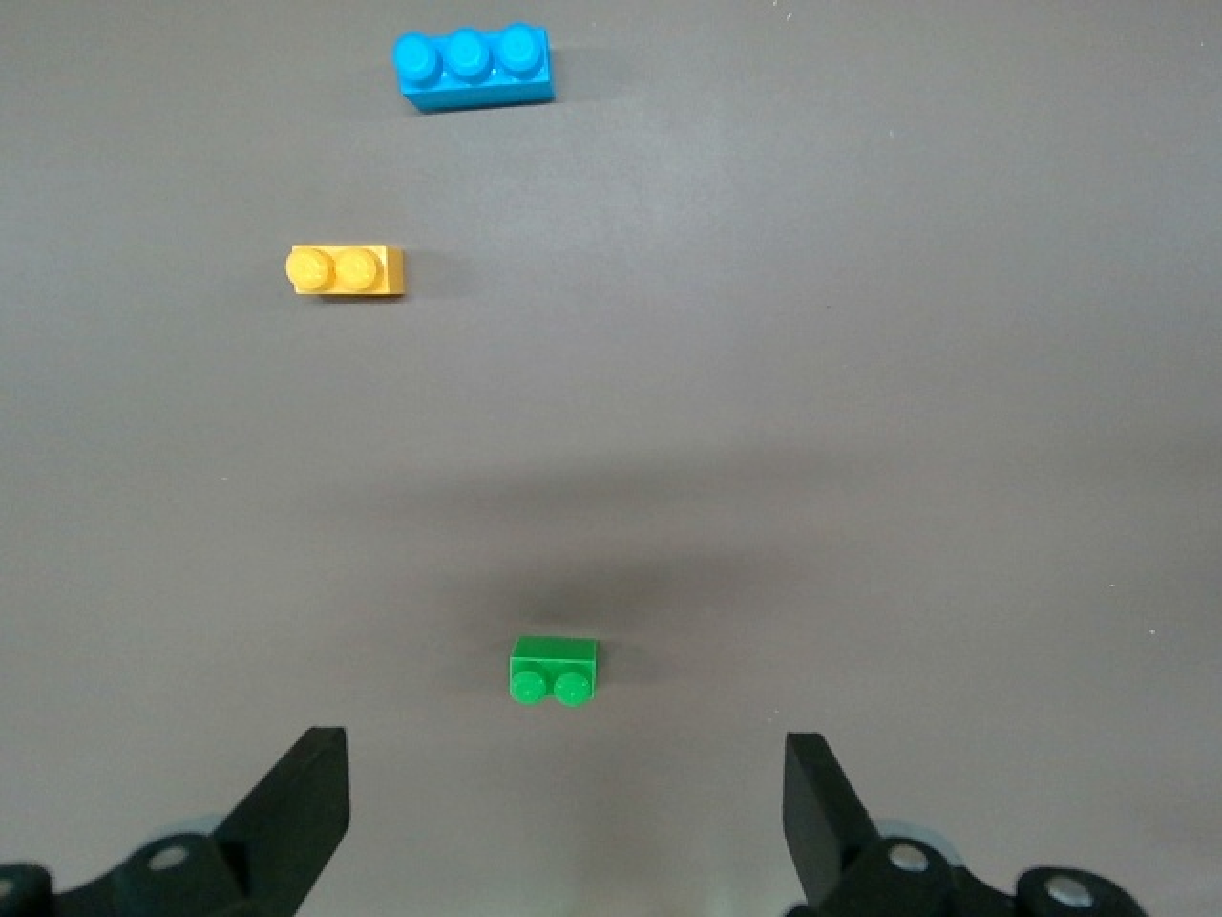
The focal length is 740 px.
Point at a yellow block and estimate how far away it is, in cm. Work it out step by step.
Pixel: (319, 268)
Edge pixels: (287, 270), (403, 270)
Size in pixels = 403 - 287 = 116 px
Real size ≈ 7.3 cm
Distance = focal length * real size / size in pixels = 740 * 7.3 / 116 = 46.6 cm
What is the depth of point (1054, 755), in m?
0.599
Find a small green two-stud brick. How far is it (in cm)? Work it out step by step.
Pixel: (558, 667)
Edge pixels: (510, 669), (594, 672)
Size in pixels = sqrt((594 - 510)^2 + (672 - 669)^2) = 84 px
Real size ≈ 6.1 cm
Distance = focal length * real size / size in pixels = 740 * 6.1 / 84 = 53.7 cm
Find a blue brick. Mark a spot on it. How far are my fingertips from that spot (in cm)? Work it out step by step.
Where the fingertips would meet: at (570, 746), depth ≈ 16.4 cm
Blue brick: at (468, 67), depth ≈ 44.2 cm
Ahead = object depth - fingertip depth = 44.2 - 16.4 = 27.8 cm
Right of the fingertips ≈ -7.9 cm
Down from the fingertips ≈ -30.2 cm
Distance = sqrt(ahead^2 + right^2 + down^2) = sqrt(27.8^2 + (-7.9)^2 + (-30.2)^2) = 41.8 cm
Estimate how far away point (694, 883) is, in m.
0.627
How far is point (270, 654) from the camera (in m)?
0.581
